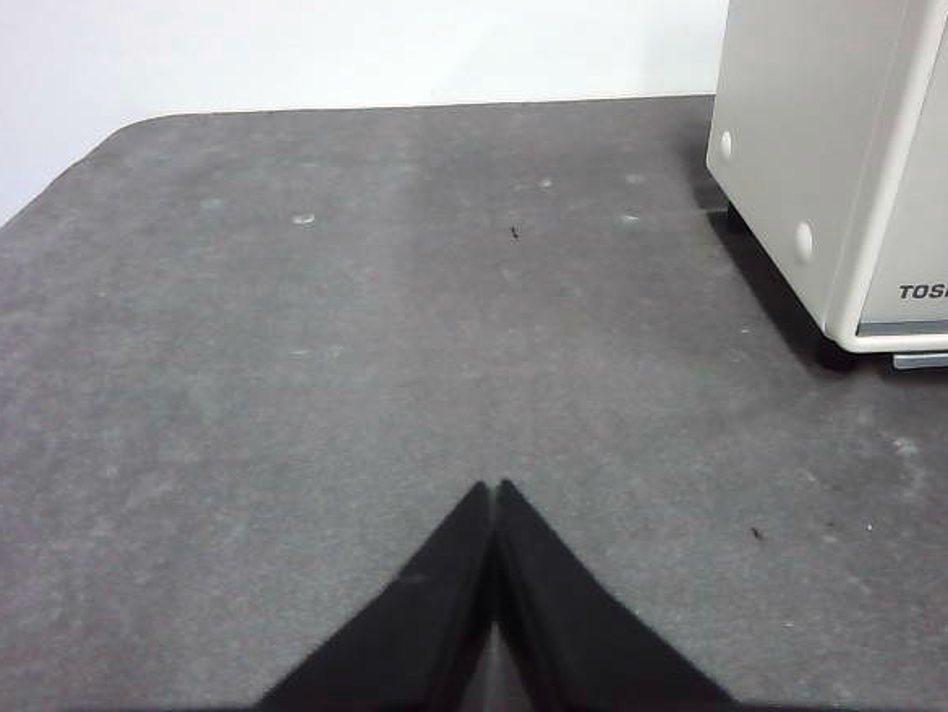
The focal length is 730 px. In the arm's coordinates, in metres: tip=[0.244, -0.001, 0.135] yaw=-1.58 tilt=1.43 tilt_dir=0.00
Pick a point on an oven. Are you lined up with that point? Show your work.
Oven: at (824, 114)
Spot straight below the gripper: below the image
Gap right in the image: about 0.137 m
Gap up in the image: about 0.220 m
Image right, in the arm's axes = (cos(yaw), sin(yaw)) = (cos(-1.58), sin(-1.58)) = (-0.009, -1.000)
Image up, in the arm's axes = (-sin(yaw), cos(yaw)) = (1.000, -0.009)
Move = gap right * image right + gap up * image up = 0.137 * (-0.009, -1.000) + 0.220 * (1.000, -0.009) = (0.219, -0.139) m
New position = tip + move = (0.244, -0.001) + (0.219, -0.139) = (0.463, -0.140) m
Length of the move = sqrt(0.219^2 + (-0.139)^2) = 0.259 m
Lined up (within 0.02 m)? 0.259 >= 0.02, so no
